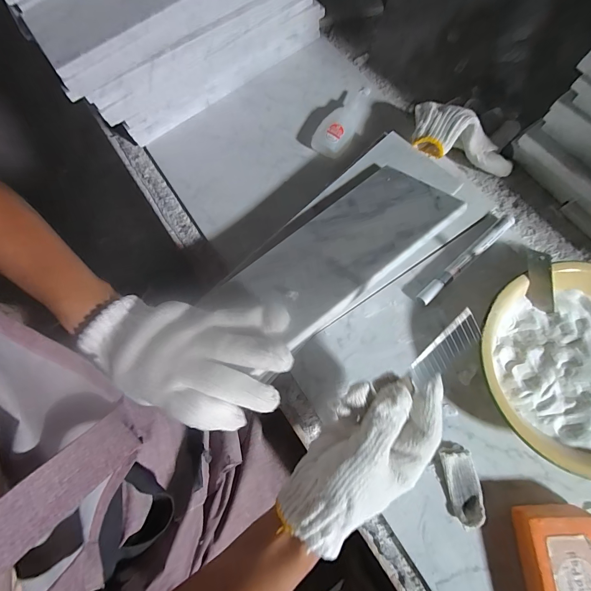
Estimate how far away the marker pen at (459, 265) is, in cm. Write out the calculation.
Edge pixels: (419, 301), (513, 215)
Real span across the line of sight: about 14.2 cm
Apparent span = sqrt((513 - 419)^2 + (301 - 215)^2) = 127 px
Focal length: about 330 px
Distance = focal length * real span / apparent span = 330 * 14.2 / 127 = 36.9 cm
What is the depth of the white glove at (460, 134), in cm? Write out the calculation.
Edge pixels: (412, 135), (513, 166)
Real span across the line of sight: about 12.4 cm
Apparent span = sqrt((513 - 412)^2 + (166 - 135)^2) = 106 px
Distance = focal length * real span / apparent span = 330 * 12.4 / 106 = 38.6 cm
